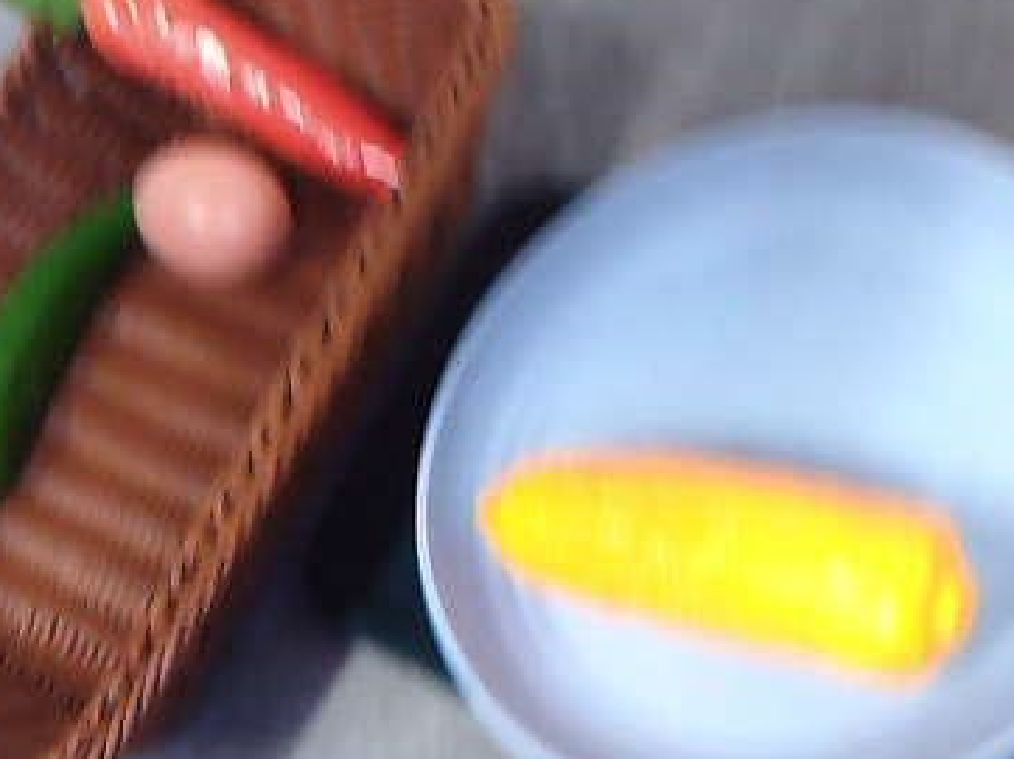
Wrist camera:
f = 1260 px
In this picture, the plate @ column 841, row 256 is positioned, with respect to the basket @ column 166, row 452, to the right.
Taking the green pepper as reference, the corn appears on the right side in the photo.
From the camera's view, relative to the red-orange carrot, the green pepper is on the left.
